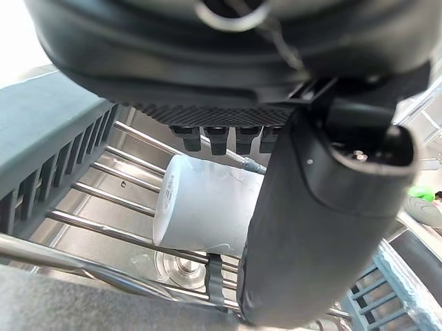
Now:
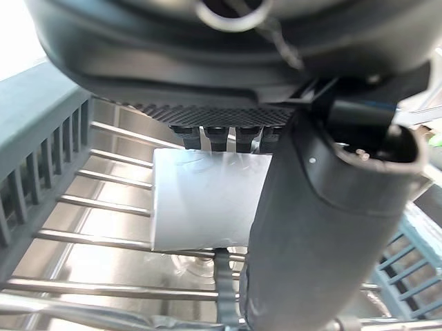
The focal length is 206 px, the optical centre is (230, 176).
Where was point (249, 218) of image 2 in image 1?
hidden
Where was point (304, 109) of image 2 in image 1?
on the gripper
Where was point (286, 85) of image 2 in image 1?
on the gripper
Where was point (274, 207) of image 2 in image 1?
on the gripper
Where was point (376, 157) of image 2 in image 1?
on the gripper
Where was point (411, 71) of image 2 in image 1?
on the gripper
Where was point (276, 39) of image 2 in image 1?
on the gripper
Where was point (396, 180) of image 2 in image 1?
on the gripper
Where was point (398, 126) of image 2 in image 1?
on the gripper
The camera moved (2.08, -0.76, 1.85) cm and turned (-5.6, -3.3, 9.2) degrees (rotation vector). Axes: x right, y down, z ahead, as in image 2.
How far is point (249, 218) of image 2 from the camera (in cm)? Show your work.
In image 1: hidden, so can't triangulate
Depth ≈ 14.1 cm
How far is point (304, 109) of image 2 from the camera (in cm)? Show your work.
In image 1: it moves with the camera, so can't triangulate
Depth ≈ 6.2 cm
